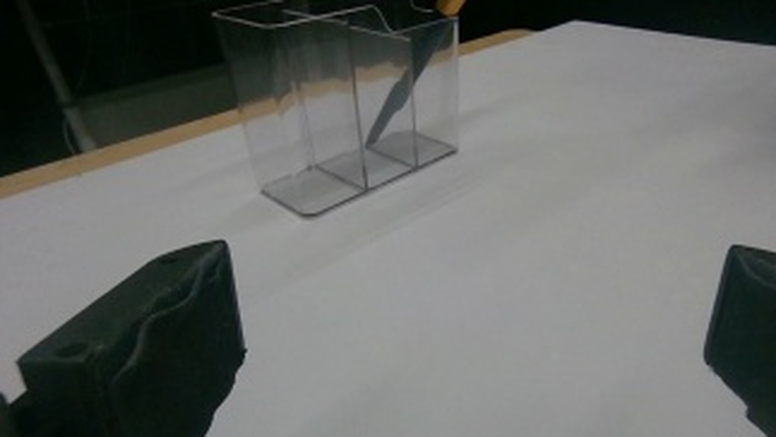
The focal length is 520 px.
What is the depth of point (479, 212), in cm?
29.9
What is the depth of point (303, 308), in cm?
23.5
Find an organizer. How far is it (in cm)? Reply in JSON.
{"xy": [342, 68], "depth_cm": 27.0}
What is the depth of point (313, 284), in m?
0.25
